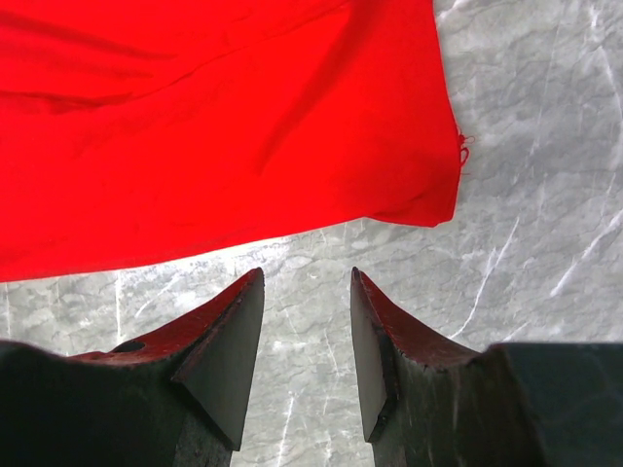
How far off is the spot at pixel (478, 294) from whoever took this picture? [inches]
9.4 inches
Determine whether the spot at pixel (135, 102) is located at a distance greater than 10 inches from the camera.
no
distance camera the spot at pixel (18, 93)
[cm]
21.0 centimetres
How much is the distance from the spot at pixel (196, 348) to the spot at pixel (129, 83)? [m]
0.185 metres
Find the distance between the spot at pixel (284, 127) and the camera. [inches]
8.3 inches
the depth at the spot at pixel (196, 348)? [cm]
7.4 centimetres
